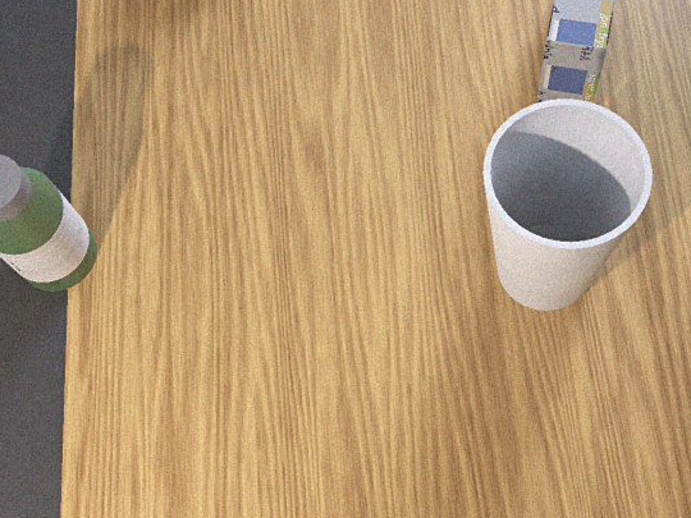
What's the depth to the box located at (580, 19)?
[A] 317mm [B] 518mm
=> B
What's the depth to the cup located at (562, 197)?
[A] 1160mm [B] 523mm [C] 779mm
=> B
What's the depth to pixel (529, 294)?
[A] 233mm [B] 516mm [C] 347mm
=> B
What's the depth to the bottle located at (28, 223)?
[A] 504mm [B] 1029mm
=> A
What's the depth to pixel (637, 142)?
[A] 444mm [B] 1324mm [C] 767mm
=> A
What's the depth to pixel (495, 210)?
[A] 438mm [B] 671mm
=> A
What's the camera's distance to pixel (50, 215)?
[A] 512mm [B] 1055mm
=> A
Guess how far pixel (657, 87) is from the lens.
[A] 580mm [B] 335mm
=> A
